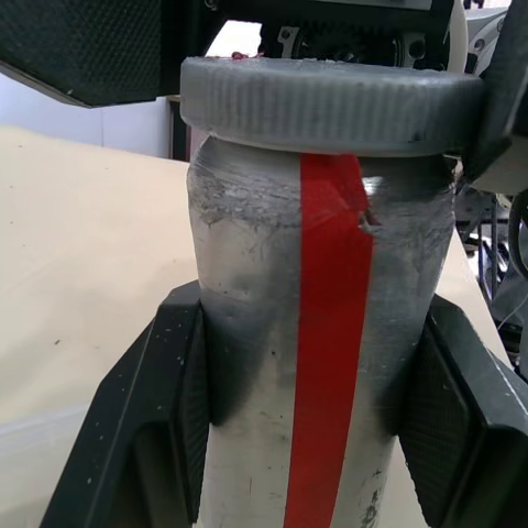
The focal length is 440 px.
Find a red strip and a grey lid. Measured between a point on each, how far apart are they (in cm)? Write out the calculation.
Red strip: at (337, 248), depth ≈ 6.1 cm
Grey lid: at (268, 103), depth ≈ 5.7 cm
Offset across the image ≈ 2.1 cm
Depth offset = 6.1 − 5.7 = 0.4 cm
Total distance = √(offset across the image² + depth offset²) = √(2.1² + 0.4²) = 2.1 cm
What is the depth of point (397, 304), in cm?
6.6
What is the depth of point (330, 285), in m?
0.062
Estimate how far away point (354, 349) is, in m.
0.067
